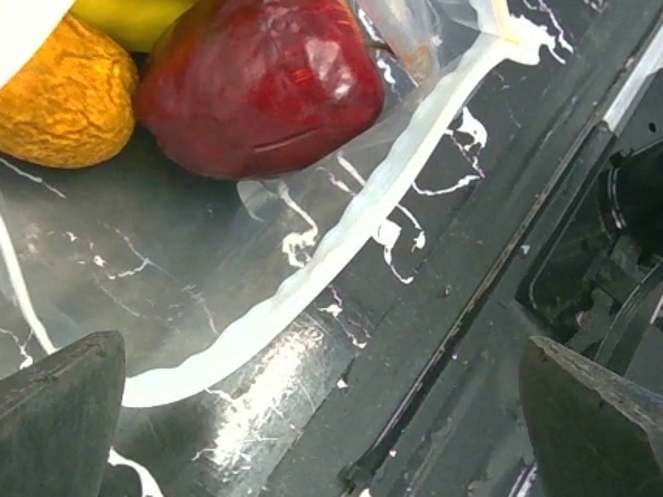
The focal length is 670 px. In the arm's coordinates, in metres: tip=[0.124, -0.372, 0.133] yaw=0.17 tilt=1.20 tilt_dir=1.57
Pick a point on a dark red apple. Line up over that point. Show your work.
Dark red apple: at (262, 84)
Spot straight below the gripper: (195, 401)
Offset right in the image ≈ -0.004 m
Offset up in the image ≈ 0.089 m
Image right, in the arm's axes = (cos(yaw), sin(yaw)) = (cos(0.17), sin(0.17)) = (0.986, 0.169)
Image up, in the arm's axes = (-sin(yaw), cos(yaw)) = (-0.169, 0.986)
Move = offset right * image right + offset up * image up = -0.004 * (0.986, 0.169) + 0.089 * (-0.169, 0.986) = (-0.019, 0.087) m
Target = tip + move = (0.124, -0.372) + (-0.019, 0.087) = (0.105, -0.285) m
Length of the move = sqrt((-0.019)^2 + 0.087^2) = 0.089 m
Lined up to begin with (within 0.02 m)? 0.089 >= 0.02, so no
